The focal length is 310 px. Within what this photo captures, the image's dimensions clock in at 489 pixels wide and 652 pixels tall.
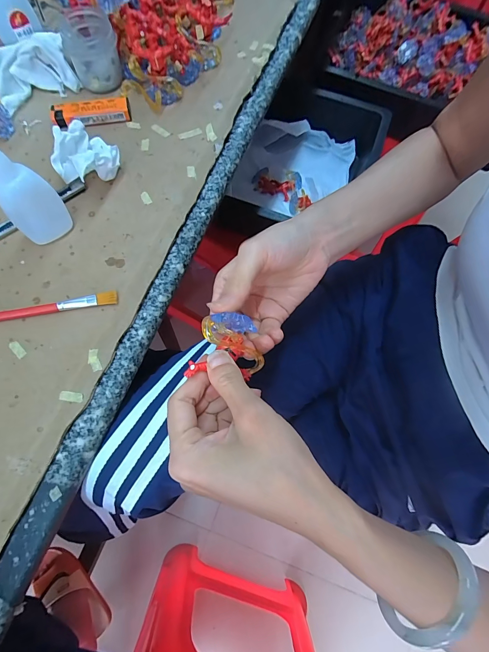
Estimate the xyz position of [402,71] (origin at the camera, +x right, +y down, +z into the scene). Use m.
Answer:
(0.316, -0.501, 0.720)

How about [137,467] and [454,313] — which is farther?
[454,313]

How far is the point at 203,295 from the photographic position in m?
0.848

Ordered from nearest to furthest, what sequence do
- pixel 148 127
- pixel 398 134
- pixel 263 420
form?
pixel 263 420, pixel 148 127, pixel 398 134

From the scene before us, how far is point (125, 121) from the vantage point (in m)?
0.360

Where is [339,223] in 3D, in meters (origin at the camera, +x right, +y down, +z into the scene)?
(0.079, -0.081, 0.280)

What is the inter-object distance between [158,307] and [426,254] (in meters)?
0.308

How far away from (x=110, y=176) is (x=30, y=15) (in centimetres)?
22.6

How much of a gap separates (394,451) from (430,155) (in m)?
0.297

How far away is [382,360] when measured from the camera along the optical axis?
1.090 ft

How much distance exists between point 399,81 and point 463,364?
658mm

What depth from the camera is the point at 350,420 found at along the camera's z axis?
1.101 feet

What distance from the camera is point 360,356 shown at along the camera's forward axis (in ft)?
1.140

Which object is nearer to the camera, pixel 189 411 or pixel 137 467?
pixel 189 411

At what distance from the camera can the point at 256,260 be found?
0.233m

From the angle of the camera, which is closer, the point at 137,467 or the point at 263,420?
the point at 263,420

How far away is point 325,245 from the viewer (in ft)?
0.888

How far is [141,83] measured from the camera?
37.8 centimetres

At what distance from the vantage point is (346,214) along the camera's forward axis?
28.6cm

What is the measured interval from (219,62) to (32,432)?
0.440 meters

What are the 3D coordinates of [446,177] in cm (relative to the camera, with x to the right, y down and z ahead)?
(20.6, -14.7, 35.4)

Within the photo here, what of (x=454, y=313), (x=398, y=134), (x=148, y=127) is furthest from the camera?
(x=398, y=134)

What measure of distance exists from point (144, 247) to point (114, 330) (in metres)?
0.087
